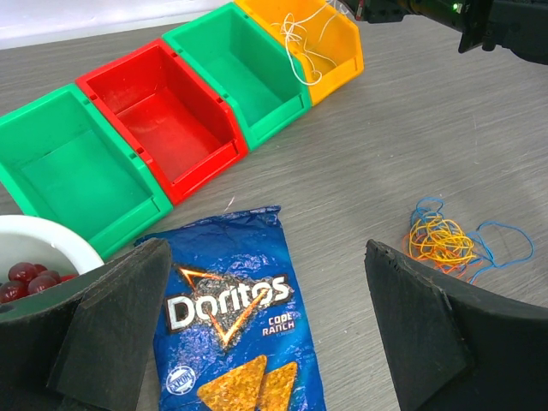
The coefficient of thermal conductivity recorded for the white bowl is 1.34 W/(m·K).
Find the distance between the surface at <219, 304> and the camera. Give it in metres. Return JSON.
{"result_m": 0.363}
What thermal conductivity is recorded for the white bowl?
The recorded thermal conductivity of the white bowl is 1.34 W/(m·K).
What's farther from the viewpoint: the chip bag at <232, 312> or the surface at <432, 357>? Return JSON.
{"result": "chip bag at <232, 312>"}
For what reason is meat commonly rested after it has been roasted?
Resting allows the juices to redistribute, so that less liquid is lost when the meat is carved.
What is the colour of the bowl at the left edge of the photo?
White
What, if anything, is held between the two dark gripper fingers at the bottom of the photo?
Nothing appears to be held
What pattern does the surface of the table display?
A streaked wood-grain pattern
